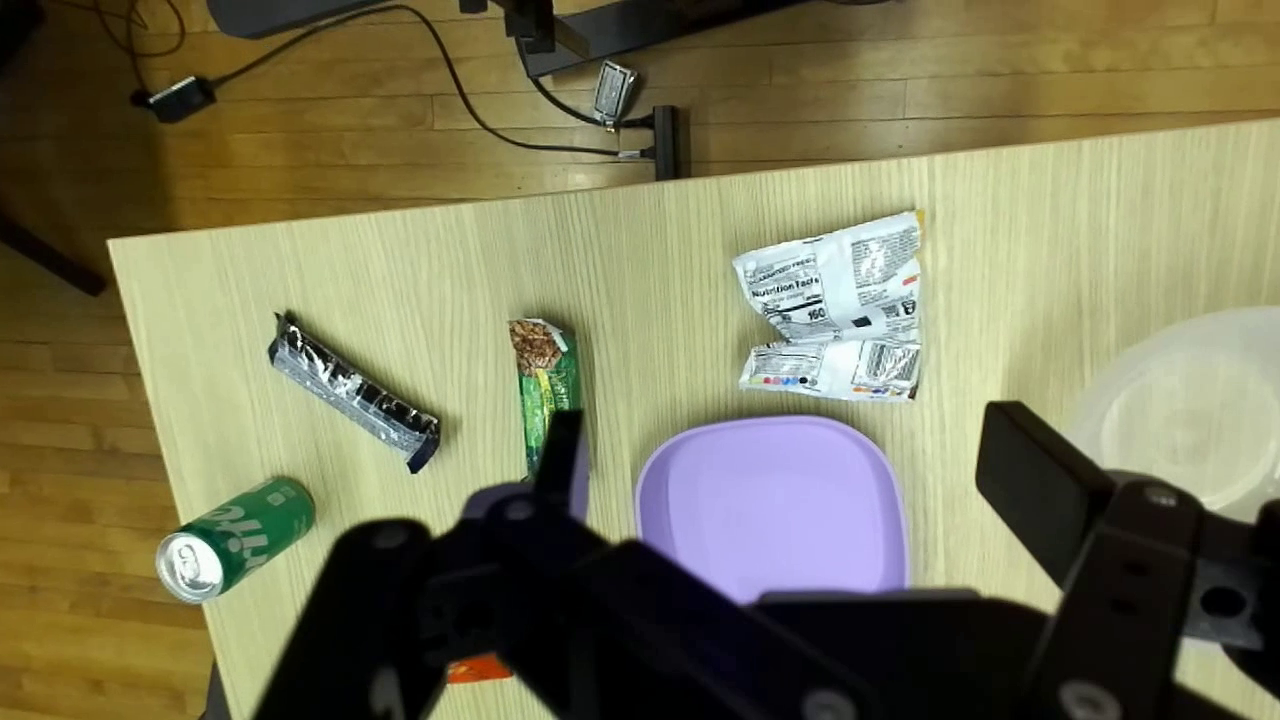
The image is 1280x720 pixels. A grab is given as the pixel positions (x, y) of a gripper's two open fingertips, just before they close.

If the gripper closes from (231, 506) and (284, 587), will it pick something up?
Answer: No

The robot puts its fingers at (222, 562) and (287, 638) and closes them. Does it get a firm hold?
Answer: No

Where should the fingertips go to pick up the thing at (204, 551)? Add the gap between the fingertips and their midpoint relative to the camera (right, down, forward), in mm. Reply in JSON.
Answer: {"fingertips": [[191, 505], [253, 588]], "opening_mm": 76, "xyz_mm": [-316, 145, 544]}

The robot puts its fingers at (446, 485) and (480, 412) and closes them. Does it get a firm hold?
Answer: No

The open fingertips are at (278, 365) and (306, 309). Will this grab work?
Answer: No

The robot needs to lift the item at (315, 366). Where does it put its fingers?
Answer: [[345, 426], [376, 352]]

